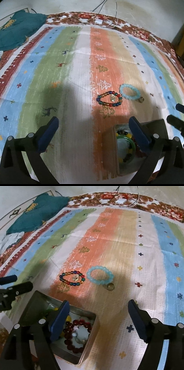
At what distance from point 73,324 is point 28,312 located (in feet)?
0.335

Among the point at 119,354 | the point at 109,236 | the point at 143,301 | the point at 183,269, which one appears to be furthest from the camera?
the point at 109,236

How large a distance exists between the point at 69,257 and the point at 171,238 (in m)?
0.458

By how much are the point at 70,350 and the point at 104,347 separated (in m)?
0.074

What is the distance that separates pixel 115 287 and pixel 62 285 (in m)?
0.143

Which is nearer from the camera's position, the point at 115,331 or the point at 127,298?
the point at 115,331

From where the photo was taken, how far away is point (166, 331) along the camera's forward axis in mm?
54

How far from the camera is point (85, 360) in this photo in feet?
0.483

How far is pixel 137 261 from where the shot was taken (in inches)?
10.66

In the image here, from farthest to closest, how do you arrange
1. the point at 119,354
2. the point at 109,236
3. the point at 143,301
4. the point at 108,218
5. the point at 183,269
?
the point at 108,218, the point at 109,236, the point at 183,269, the point at 143,301, the point at 119,354

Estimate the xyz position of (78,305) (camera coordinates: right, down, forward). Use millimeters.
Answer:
(-33, 66, 226)

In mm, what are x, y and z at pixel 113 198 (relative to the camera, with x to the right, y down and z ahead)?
(178, -737, 666)

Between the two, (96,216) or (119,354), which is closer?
(119,354)

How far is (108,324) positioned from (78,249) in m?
0.263

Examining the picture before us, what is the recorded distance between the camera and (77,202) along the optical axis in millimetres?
724

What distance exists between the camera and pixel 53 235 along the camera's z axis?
0.439 m

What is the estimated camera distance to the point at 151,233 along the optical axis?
13.62 inches

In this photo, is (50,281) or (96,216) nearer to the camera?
(50,281)

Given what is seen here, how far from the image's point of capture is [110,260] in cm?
28.7

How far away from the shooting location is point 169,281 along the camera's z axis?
214 mm

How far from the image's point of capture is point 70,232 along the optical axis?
1.372 ft

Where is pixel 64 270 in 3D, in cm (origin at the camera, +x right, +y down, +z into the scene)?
(-8.5, -2.4, 29.1)

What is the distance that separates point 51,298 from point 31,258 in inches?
11.55
